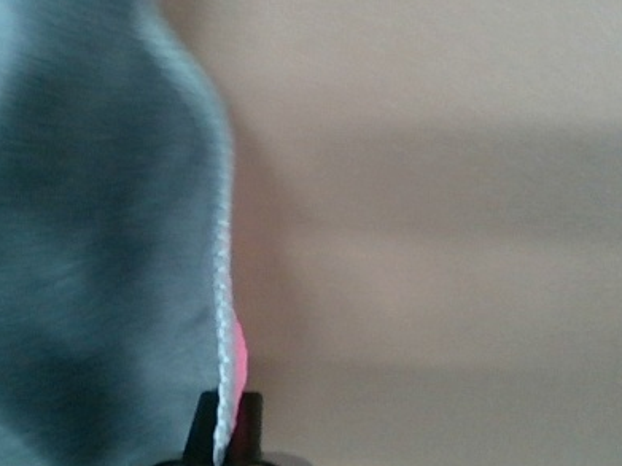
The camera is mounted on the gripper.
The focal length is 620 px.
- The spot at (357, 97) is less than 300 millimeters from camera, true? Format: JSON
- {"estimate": true}
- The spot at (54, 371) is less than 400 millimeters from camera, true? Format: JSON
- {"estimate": true}
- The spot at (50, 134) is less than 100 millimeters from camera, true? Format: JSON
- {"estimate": false}
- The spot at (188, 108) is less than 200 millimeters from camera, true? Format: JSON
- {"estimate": true}
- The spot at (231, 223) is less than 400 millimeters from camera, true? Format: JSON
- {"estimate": true}
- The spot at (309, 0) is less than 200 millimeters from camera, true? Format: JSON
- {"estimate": true}
